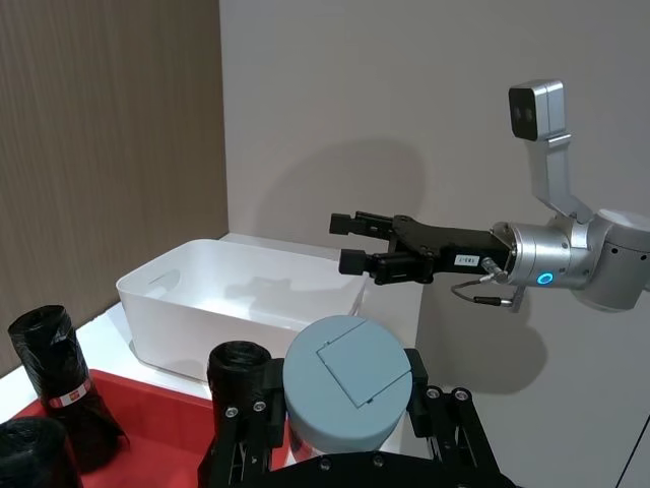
### how far the point at (304, 81) from the point at (526, 424)
I need it in centimetres. Leave out the unit.
94.8

### What depth would a depth sensor at the camera report for the point at (533, 332)? I need it in centimetres. Leave out the unit.
88.4

### In this picture, how far from the camera is the point at (302, 433)? I need it in centimetres. Leave out the unit.
15.4

### How far does the point at (526, 424) lie from the point of view of this shot? I need it in centimetres. Leave out the unit.
96.1

### Does the point at (126, 153) lie farther from the camera than the point at (65, 368)?
Yep.

### Which of the point at (304, 81) or the point at (52, 62) is the shorter distance from the camera?
point at (52, 62)

### Straight-line distance, the point at (126, 153) to the point at (302, 433)? I need it in centimetres. Leave out the unit.
61.5

